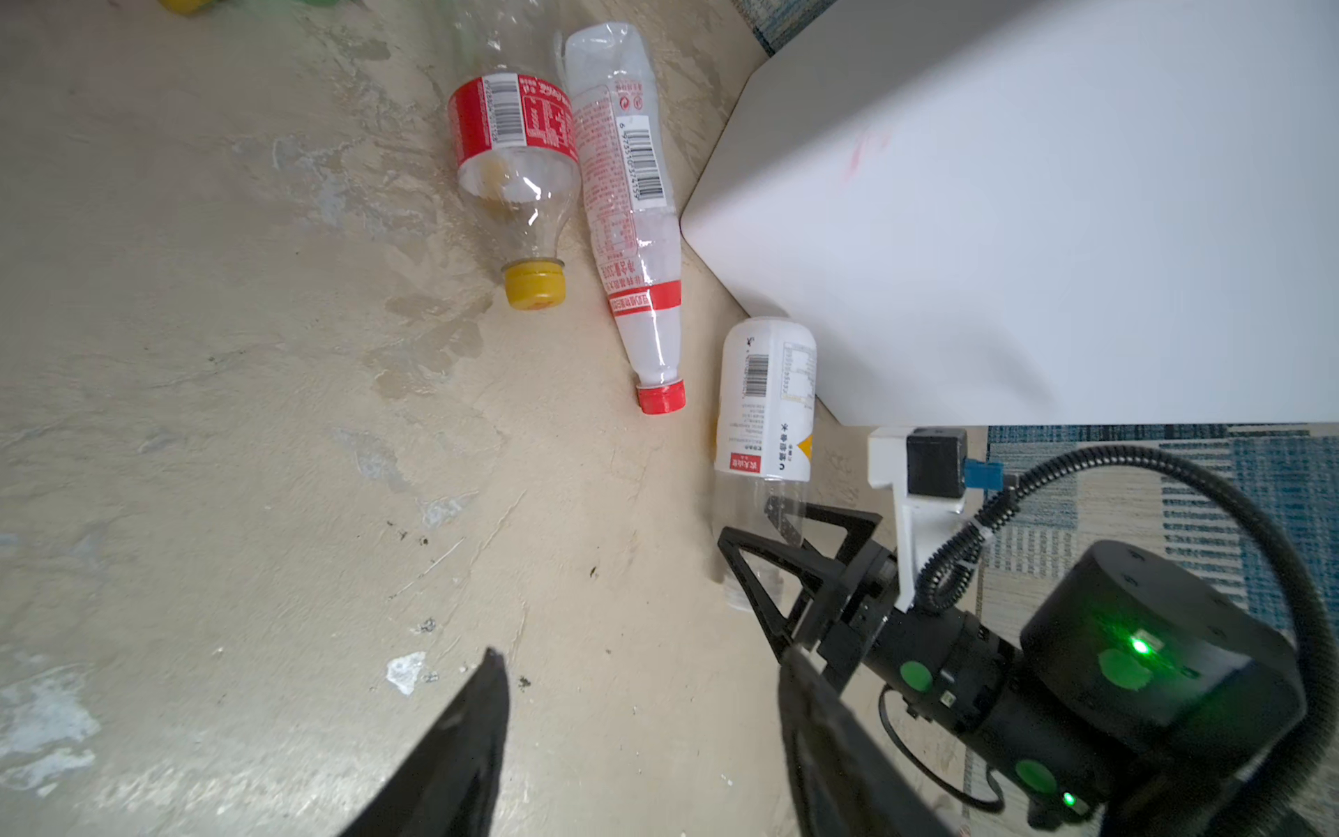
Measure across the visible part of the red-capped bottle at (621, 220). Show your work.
True size: about 5.1 cm
Opposite edges: (589, 226), (676, 211)
Size in the image = sqrt((676 - 589)^2 + (226 - 211)^2) = 88 px
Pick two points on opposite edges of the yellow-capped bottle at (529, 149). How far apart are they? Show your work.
True size: about 5.6 cm
Opposite edges: (456, 161), (575, 142)
Size in the image = sqrt((575 - 456)^2 + (161 - 142)^2) = 121 px
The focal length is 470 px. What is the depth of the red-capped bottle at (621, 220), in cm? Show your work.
Depth = focal length * true size / size in the image = 470 * 5.1 / 88 = 27.2 cm
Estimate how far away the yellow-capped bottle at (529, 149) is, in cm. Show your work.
Depth = focal length * true size / size in the image = 470 * 5.6 / 121 = 21.8 cm
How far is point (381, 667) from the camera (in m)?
0.213
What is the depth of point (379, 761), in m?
0.209
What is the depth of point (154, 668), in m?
0.169
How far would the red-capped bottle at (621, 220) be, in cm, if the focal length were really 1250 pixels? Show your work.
Depth = focal length * true size / size in the image = 1250 * 5.1 / 88 = 72.4 cm
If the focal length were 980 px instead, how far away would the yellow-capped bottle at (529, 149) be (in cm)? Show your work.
Depth = focal length * true size / size in the image = 980 * 5.6 / 121 = 45.4 cm
